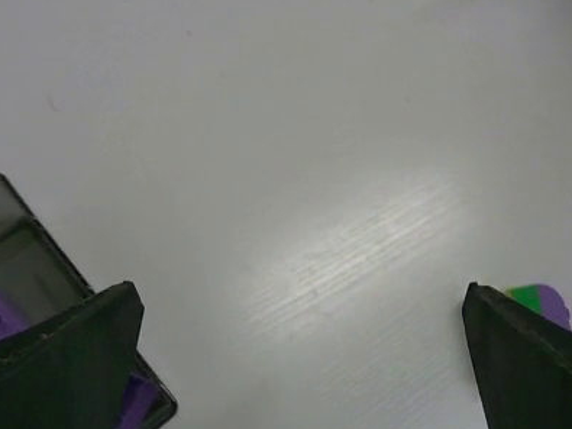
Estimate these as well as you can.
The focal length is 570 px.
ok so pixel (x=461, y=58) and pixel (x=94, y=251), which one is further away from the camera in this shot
pixel (x=461, y=58)
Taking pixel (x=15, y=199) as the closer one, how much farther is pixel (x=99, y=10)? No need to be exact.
0.10 m
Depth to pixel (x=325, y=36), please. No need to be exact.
0.43 m
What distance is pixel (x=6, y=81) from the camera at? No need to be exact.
0.39 m
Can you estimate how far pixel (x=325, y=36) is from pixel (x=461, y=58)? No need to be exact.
0.11 m
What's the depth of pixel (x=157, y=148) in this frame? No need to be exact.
0.39 m
